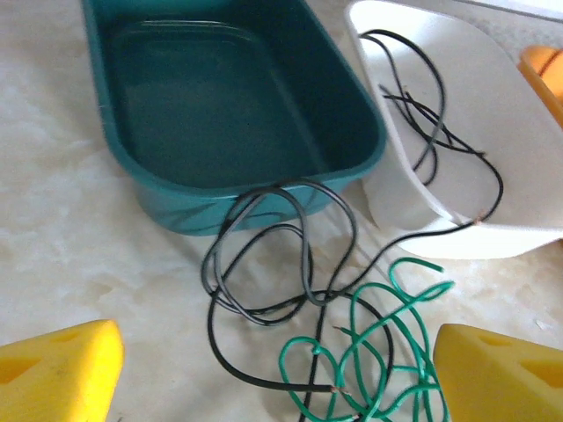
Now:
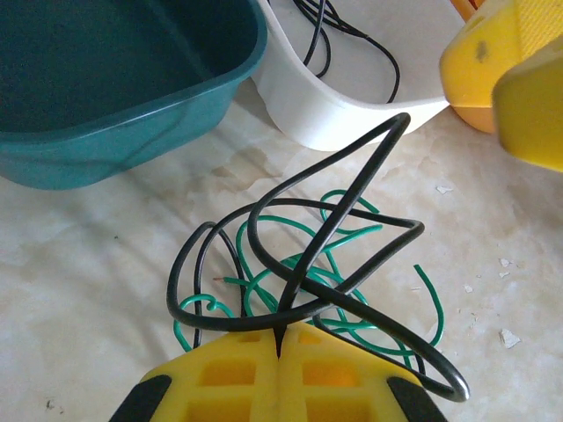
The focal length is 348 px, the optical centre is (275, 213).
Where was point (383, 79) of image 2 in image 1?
[485, 196]
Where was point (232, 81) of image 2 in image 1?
[349, 177]
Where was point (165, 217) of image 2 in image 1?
[258, 280]
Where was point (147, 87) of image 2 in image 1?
[270, 167]
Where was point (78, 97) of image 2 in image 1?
[216, 164]
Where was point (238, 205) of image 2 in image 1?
[326, 285]
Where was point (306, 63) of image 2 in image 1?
[415, 172]
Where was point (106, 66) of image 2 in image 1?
[243, 145]
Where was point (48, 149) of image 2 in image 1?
[195, 202]
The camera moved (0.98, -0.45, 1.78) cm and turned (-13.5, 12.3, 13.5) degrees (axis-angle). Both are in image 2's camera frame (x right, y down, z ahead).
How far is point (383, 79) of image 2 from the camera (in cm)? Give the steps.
In image 1: (485, 196)
Lens distortion: small
With the camera's turn undone = (485, 196) rotated by (13.5, -12.3, -13.5) degrees = (384, 79)
Parallax in x = 384 − 383 = 1 px, too small to triangulate
Depth ≈ 29.9 cm
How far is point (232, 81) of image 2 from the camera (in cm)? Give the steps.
In image 1: (349, 177)
Lens distortion: small
With the camera's turn undone = (349, 177) rotated by (13.5, -12.3, -13.5) degrees = (255, 84)
Parallax in x = 255 − 232 = 23 px
Pixels from centre = 255 − 275 = -20 px
Depth = (focal length × move right − pixels from centre × move ahead) / parallax = (348 × 0.98 − (-20) × 1.78) / 23 = (341.04 − (-35.6)) / 23 = 376.64 / 23 = 16.4 cm
